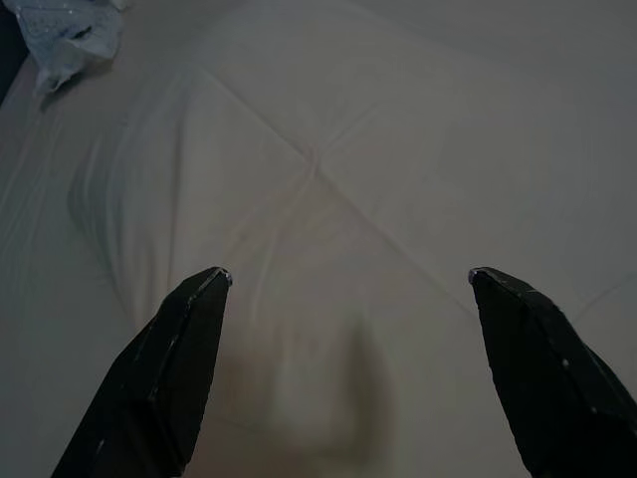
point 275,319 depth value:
9.0 inches
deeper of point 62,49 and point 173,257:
point 62,49
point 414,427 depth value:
7.1 inches
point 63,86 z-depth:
24.6 inches
